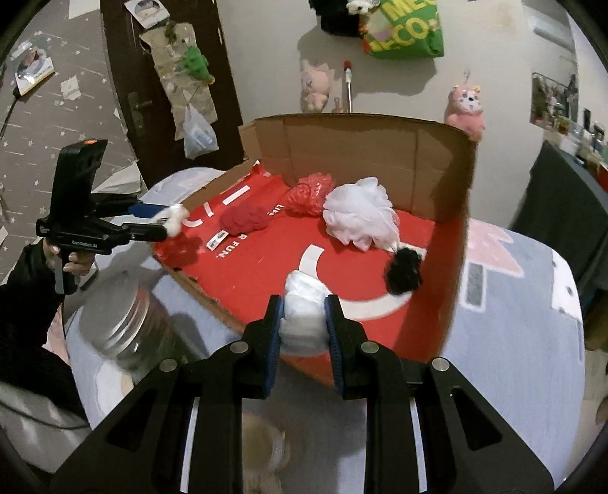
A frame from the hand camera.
the spot at pixel (x=144, y=254) camera depth (cm): 35.5
the spot at pixel (x=377, y=315) depth from viewpoint (cm): 20.9
farther object (the spot at pixel (x=464, y=255) | the spot at pixel (x=136, y=83)): spot at pixel (x=136, y=83)
